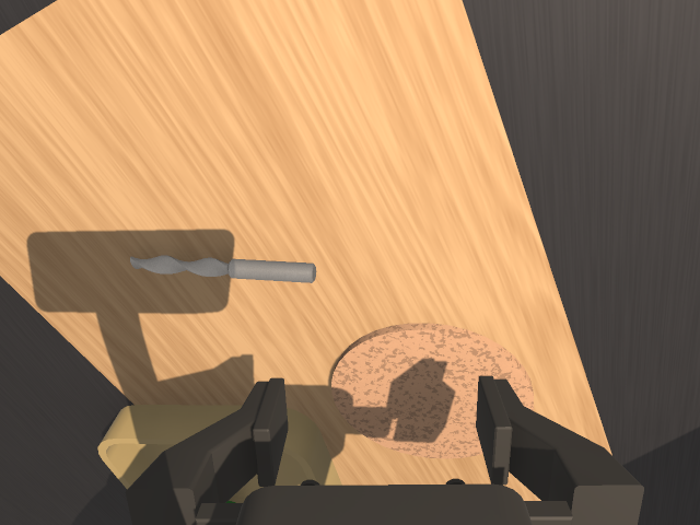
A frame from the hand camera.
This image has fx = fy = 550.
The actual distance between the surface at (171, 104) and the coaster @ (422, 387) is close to 15.3 cm.
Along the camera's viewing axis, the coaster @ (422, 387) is 24.2 cm out.
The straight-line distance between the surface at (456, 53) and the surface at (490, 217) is 5.7 cm.
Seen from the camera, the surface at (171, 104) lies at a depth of 18.2 cm.
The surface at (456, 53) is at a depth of 15.5 cm.
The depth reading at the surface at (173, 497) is 13.8 cm.
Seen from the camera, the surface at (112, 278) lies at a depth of 24.0 cm.
